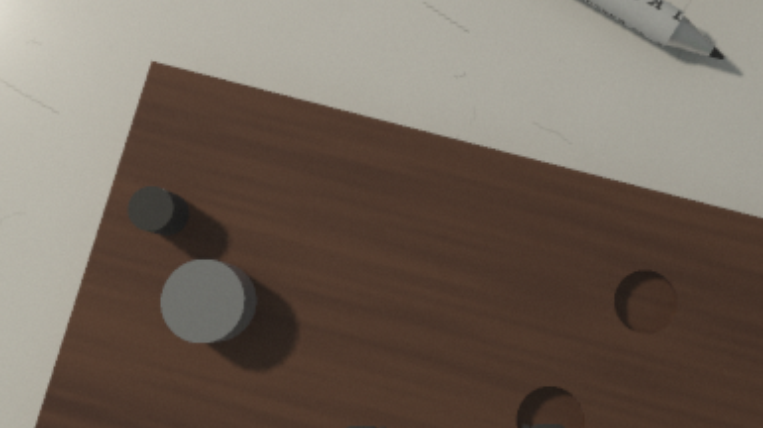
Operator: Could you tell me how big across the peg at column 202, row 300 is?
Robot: 2.4 cm
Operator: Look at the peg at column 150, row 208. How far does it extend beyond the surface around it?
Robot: 1.3 cm
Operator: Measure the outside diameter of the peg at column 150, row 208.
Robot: 1.3 cm
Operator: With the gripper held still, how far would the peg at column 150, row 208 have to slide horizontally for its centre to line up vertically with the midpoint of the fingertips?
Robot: 10.3 cm
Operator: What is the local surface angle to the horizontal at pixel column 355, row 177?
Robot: 0°
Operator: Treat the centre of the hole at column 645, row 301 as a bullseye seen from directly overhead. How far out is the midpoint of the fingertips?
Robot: 6.1 cm
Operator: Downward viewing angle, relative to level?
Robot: 81°
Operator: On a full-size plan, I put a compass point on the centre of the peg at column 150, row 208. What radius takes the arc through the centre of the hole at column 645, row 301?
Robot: 14.7 cm
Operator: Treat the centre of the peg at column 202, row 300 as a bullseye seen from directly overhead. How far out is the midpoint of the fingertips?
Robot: 7.7 cm
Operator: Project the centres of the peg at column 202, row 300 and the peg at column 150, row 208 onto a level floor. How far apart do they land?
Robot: 3.1 cm
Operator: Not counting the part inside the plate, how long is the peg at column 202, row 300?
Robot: 1.3 cm
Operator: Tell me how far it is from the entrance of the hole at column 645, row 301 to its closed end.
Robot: 0.4 cm
